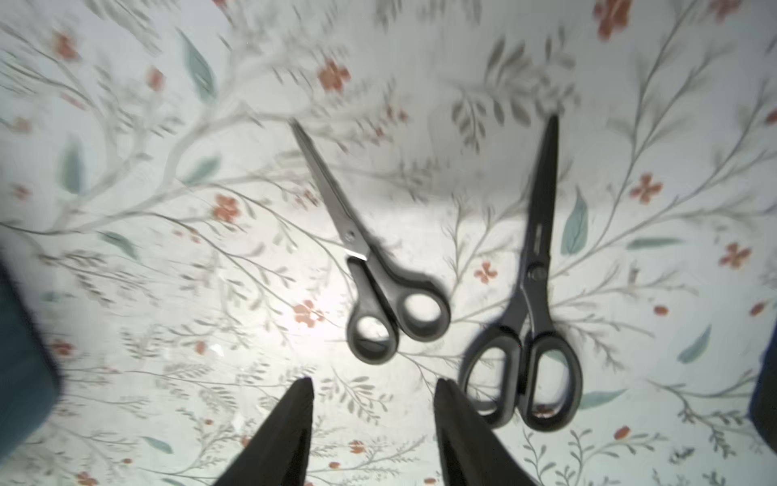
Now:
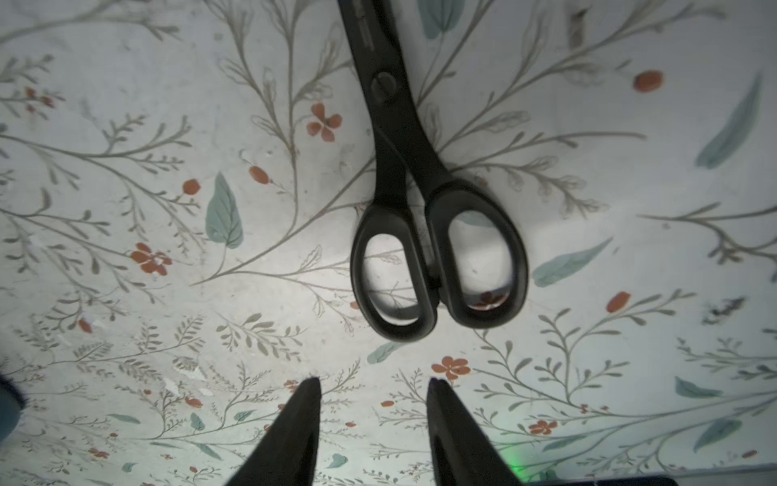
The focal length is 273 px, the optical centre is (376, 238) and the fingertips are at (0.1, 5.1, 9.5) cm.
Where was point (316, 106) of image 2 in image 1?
[486, 263]
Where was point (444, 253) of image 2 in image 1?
[534, 371]
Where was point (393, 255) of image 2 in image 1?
[490, 362]
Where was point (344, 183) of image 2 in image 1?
[480, 308]
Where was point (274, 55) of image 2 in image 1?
[475, 230]
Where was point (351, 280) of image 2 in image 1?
[461, 372]
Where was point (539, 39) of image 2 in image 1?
[615, 274]
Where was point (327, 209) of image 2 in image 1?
[462, 320]
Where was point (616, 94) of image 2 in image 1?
[644, 311]
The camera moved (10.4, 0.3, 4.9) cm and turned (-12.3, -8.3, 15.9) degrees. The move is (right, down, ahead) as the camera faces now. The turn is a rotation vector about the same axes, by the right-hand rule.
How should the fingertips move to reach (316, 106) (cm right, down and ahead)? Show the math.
Same point in image 1: (486, 263)
Lens distortion: small
Corrected for the turn = (486, 263) rotated by (12.3, 8.3, -15.9) degrees = (532, 165)
Parallax in x = 532 - 316 = 216 px
Pixels from centre = 532 - 376 = 156 px
Depth = (focal length * move right - pixels from centre * move ahead) / parallax = (273 * 10.4 - 156 * 4.9) / 216 = (2839.2 - 764.4) / 216 = 2074.8 / 216 = 9.6 cm
Right of the camera ~ -2.1 cm
Down from the camera ~ -4.3 cm
From the fingertips = (right, down, depth) - fingertips = (-2.1, -4.3, 9.6) - (0.1, 5.1, 9.5) = (-2.2, -9.4, 0.1) cm
Would the fingertips close on that exact spot? no
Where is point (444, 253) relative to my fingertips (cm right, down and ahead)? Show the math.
Same point in image 1: (534, 371)
Lens distortion: small
Corrected for the turn = (534, 371) rotated by (12.3, 8.3, -15.9) degrees = (604, 261)
Parallax in x = 604 - 444 = 160 px
Pixels from centre = 604 - 376 = 228 px
Depth = (focal length * move right - pixels from centre * move ahead) / parallax = (273 * 10.4 - 228 * 4.9) / 160 = (2839.2 - 1117.2) / 160 = 1722 / 160 = 10.8 cm
Right of the camera = (x - centre x) * depth / focal length = (444 - 376) * 10.8 / 273 = 2.7 cm
Down from the camera = (y - centre y) * depth / focal length = (253 - 238) * 10.8 / 273 = 0.6 cm
From the fingertips = (right, down, depth) - fingertips = (2.7, 0.6, 10.8) - (0.1, 5.1, 9.5) = (2.6, -4.5, 1.3) cm
Would the fingertips close on that exact spot? no
